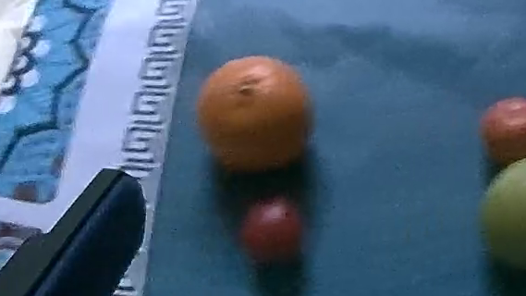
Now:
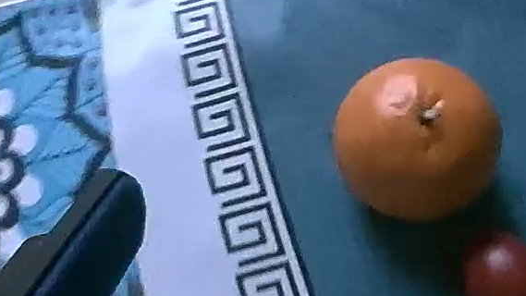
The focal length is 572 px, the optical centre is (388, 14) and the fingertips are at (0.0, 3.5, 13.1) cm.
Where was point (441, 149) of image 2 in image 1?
[247, 113]
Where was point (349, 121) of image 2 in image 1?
[209, 84]
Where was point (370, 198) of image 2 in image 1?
[205, 137]
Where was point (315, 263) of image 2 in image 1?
[170, 177]
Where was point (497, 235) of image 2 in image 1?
[281, 197]
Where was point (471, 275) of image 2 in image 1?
[250, 218]
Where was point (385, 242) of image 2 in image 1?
[219, 182]
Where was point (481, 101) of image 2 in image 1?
[299, 95]
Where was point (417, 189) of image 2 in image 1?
[228, 138]
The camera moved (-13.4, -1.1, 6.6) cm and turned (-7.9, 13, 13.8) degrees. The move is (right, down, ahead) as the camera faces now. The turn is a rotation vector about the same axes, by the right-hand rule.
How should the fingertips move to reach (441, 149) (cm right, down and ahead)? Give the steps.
In image 1: (247, 113)
Lens distortion: small
With the camera's turn undone = (247, 113) rotated by (7.9, -13, -13.8) degrees = (125, 87)
Shift in x = 125 - 441 = -316 px
Pixels from centre = 125 - 388 = -263 px
Depth = (focal length * move right - pixels from centre * move ahead) / shift = (572 * (-13.4) - (-263) * 6.6) / (-316) = (-7664.8 - (-1735.8)) / (-316) = -5929 / (-316) = 18.8 cm
Right of the camera = (x - centre x) * depth / focal length = (441 - 388) * 18.8 / 572 = 1.7 cm
Down from the camera = (y - centre y) * depth / focal length = (149 - 14) * 18.8 / 572 = 4.4 cm
From the fingertips = (right, down, depth) - fingertips = (1.7, 4.4, 18.8) - (0.0, 3.5, 13.1) = (1.7, 0.9, 5.7) cm
Between the fingers? no
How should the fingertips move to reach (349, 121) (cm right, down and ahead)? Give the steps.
In image 1: (209, 84)
Lens distortion: small
With the camera's turn undone = (209, 84) rotated by (7.9, -13, -13.8) degrees = (73, 69)
Shift in x = 73 - 349 = -276 px
Pixels from centre = 73 - 388 = -315 px
Depth = (focal length * move right - pixels from centre * move ahead) / shift = (572 * (-13.4) - (-315) * 6.6) / (-276) = (-7664.8 - (-2079)) / (-276) = -5585.8 / (-276) = 20.2 cm
Right of the camera = (x - centre x) * depth / focal length = (349 - 388) * 20.2 / 572 = -1.4 cm
Down from the camera = (y - centre y) * depth / focal length = (121 - 14) * 20.2 / 572 = 3.8 cm
From the fingertips = (right, down, depth) - fingertips = (-1.4, 3.8, 20.2) - (0.0, 3.5, 13.1) = (-1.4, 0.3, 7.1) cm
Between the fingers? no
